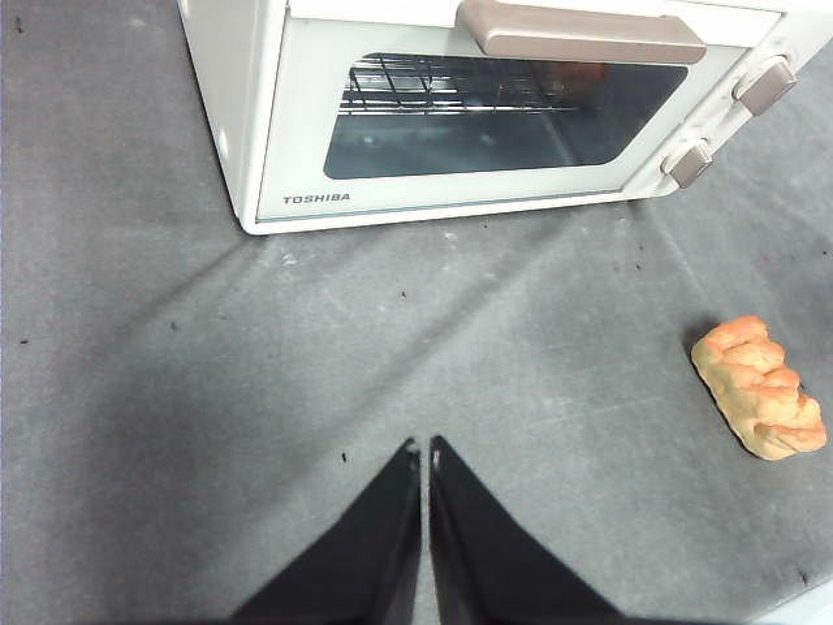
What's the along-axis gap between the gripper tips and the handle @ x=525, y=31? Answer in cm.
16.4 cm
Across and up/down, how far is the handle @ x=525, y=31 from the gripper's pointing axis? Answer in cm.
right 4.2 cm and up 9.5 cm
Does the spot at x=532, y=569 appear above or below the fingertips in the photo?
below
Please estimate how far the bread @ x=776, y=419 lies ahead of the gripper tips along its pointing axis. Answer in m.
0.246 m
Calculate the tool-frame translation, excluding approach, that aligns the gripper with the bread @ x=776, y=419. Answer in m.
right 0.243 m and down 0.143 m
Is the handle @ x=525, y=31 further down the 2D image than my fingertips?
no
